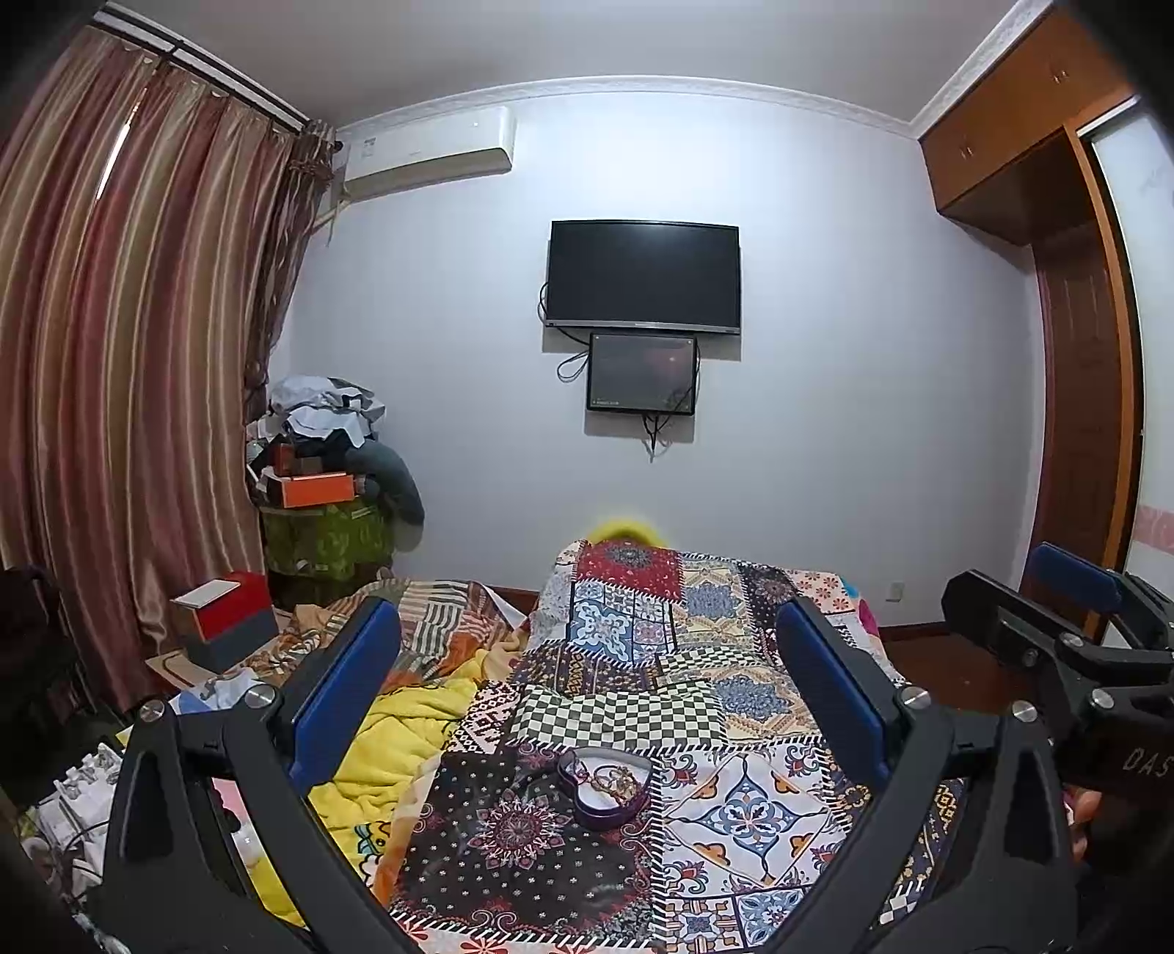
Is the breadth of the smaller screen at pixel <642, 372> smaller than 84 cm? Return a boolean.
true

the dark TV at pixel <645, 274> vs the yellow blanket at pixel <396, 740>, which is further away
The dark TV is further away.

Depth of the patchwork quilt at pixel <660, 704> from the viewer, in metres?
I'd estimate 0.529 m.

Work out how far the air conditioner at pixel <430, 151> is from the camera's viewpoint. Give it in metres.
Roughly 1.520 m from the viewpoint.

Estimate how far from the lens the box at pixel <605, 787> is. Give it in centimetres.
Close to 37.6 cm.

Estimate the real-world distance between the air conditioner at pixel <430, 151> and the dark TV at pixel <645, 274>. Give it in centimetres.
112.5 cm or so.

